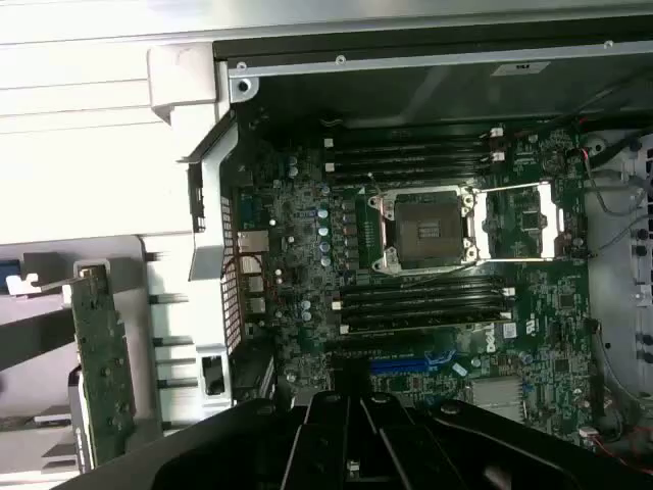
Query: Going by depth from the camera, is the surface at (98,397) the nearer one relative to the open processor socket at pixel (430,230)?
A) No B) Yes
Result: B
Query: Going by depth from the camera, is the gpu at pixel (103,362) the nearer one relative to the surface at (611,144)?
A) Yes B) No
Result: A
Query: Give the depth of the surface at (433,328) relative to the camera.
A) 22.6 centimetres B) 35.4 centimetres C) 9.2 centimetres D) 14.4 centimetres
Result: B
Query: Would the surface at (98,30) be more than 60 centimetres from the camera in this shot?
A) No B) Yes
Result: A
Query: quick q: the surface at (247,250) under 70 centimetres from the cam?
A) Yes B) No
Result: A
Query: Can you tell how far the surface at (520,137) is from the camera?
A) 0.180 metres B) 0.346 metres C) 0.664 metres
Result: B
